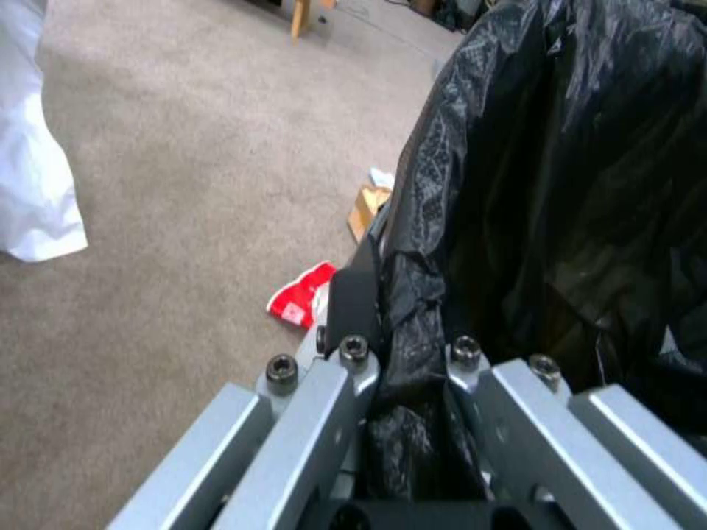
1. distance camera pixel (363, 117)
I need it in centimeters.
130.8 centimeters
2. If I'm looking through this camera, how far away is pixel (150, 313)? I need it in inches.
21.7 inches
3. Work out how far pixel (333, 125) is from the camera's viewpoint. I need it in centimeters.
118.8 centimeters
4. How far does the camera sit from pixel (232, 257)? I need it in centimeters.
67.9 centimeters
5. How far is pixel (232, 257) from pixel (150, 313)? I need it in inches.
6.6 inches
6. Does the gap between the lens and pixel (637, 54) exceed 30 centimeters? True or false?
false
